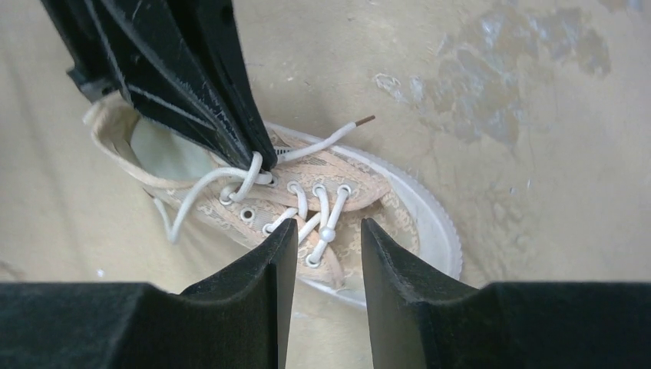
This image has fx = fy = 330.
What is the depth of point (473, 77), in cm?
25.1
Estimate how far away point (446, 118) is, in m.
0.250
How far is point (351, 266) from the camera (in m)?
0.200
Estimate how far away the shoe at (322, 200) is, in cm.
19.0
